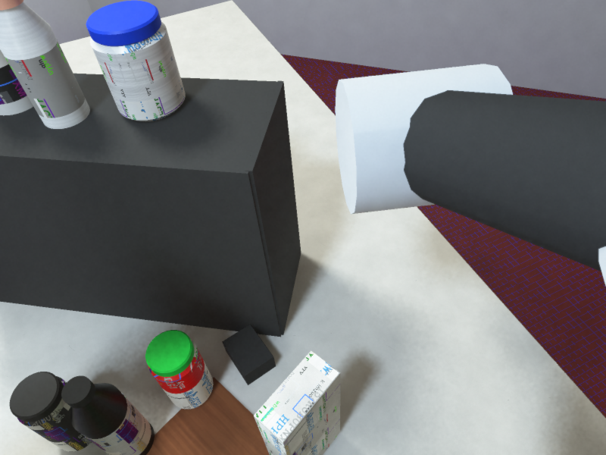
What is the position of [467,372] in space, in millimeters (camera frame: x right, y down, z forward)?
(233, 205, 654)

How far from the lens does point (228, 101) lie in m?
0.536

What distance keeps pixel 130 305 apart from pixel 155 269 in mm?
133

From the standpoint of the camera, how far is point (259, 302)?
2.100ft

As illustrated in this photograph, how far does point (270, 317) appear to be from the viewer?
0.666 meters

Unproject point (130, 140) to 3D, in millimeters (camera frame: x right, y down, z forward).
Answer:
(-186, -94, 498)

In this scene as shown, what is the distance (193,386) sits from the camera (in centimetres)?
59.5

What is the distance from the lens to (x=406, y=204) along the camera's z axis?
0.308 metres

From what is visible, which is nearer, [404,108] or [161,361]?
[404,108]

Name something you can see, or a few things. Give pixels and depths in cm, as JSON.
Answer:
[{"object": "jar", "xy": [46, 410], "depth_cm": 52.6}, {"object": "box", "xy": [302, 410], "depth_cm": 44.3}]

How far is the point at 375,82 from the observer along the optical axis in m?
0.292

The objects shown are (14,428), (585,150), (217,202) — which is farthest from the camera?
(14,428)

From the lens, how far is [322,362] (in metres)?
0.473

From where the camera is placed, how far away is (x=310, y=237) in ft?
2.732

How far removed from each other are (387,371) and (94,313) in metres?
0.476

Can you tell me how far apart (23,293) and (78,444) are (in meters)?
0.277

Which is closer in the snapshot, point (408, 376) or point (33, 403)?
point (33, 403)

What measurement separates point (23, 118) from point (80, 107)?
77 millimetres
